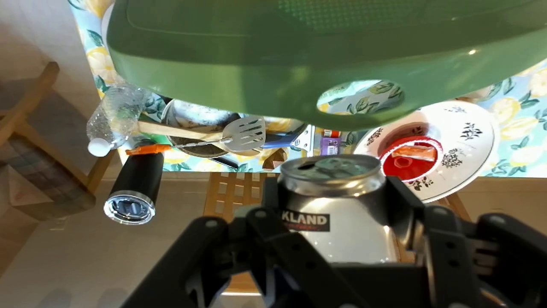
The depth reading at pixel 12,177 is 114.4 cm.
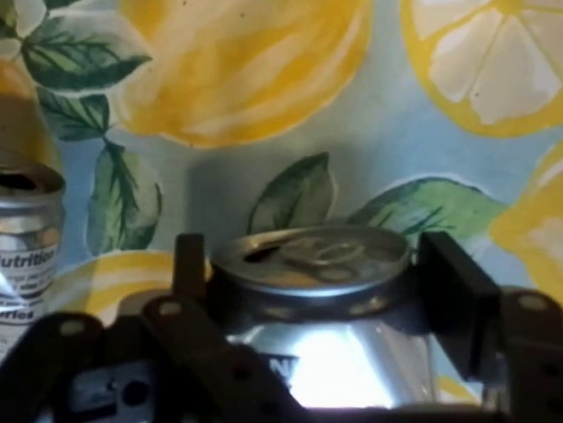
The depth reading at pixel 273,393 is 9.2 cm.
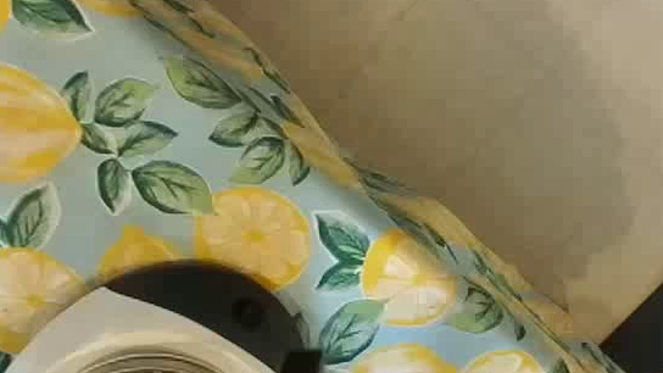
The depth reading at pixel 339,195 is 60.1 cm.
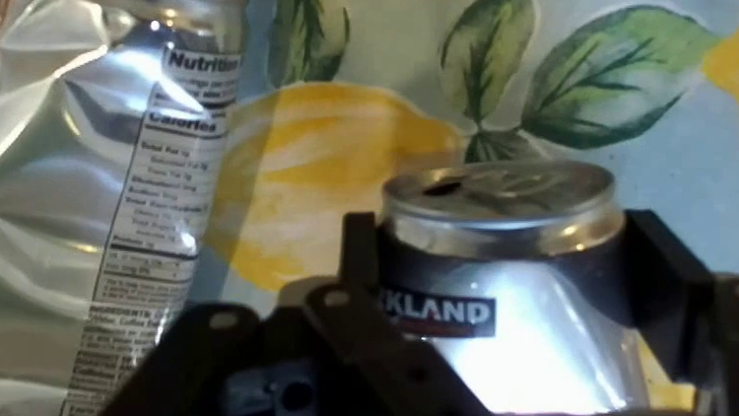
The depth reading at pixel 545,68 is 20.5 cm.
